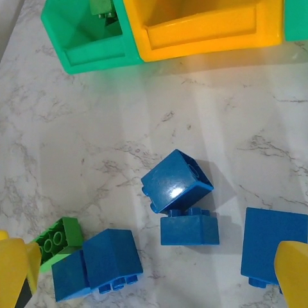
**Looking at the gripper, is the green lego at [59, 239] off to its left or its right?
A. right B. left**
B

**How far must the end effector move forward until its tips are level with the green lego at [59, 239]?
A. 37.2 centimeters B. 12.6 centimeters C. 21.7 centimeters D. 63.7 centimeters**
B

